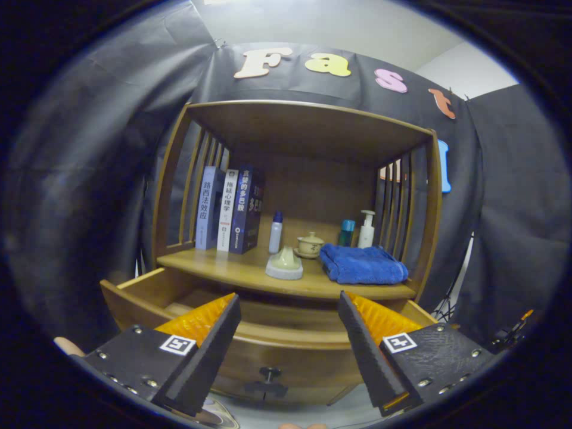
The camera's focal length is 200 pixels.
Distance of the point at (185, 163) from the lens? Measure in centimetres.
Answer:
About 71.4 centimeters from the camera.
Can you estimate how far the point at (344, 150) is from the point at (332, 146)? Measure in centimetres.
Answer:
4.3 centimeters
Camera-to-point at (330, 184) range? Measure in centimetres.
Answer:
About 67.0 centimeters from the camera.
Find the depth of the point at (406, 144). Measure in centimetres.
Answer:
Approximately 38.8 centimeters.
